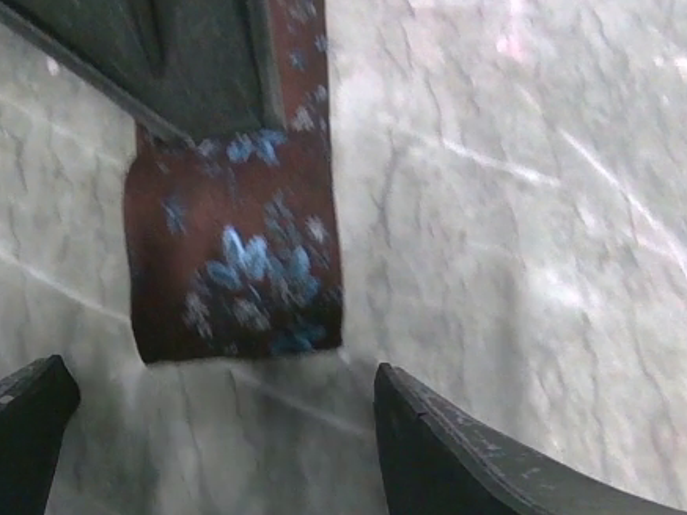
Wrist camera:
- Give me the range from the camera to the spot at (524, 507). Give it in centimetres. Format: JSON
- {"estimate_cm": 7.6}
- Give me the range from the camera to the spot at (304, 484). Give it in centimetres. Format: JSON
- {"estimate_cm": 14.7}
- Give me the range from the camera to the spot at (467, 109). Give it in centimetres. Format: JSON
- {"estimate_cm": 18.4}
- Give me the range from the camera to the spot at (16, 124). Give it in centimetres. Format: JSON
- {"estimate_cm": 16.4}
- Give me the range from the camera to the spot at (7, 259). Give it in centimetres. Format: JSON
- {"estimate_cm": 15.2}
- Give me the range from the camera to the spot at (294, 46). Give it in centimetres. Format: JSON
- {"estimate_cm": 17.2}
